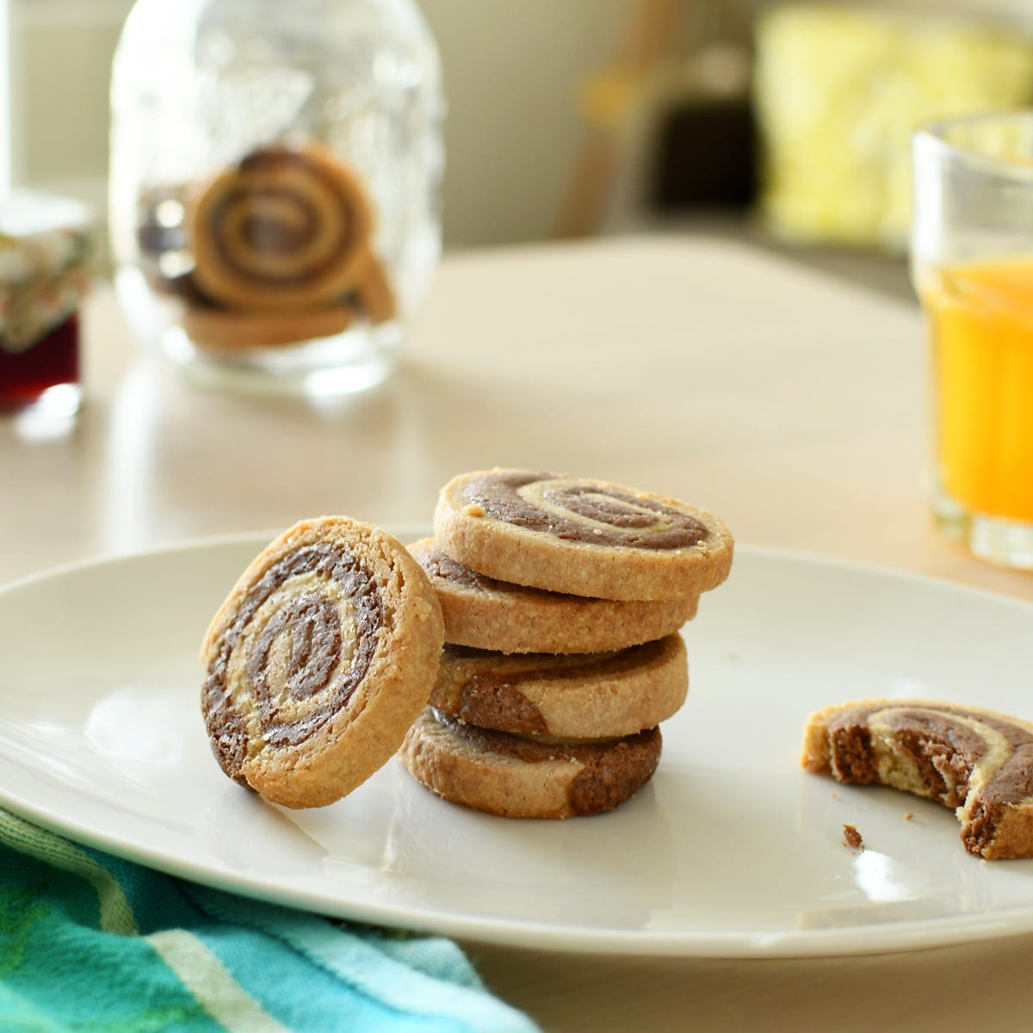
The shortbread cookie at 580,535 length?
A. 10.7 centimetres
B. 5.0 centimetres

B. 5.0 centimetres

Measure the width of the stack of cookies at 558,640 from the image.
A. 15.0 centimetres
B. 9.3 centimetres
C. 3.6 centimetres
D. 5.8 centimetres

D. 5.8 centimetres

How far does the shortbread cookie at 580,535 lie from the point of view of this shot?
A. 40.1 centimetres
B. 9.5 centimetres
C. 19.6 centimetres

A. 40.1 centimetres

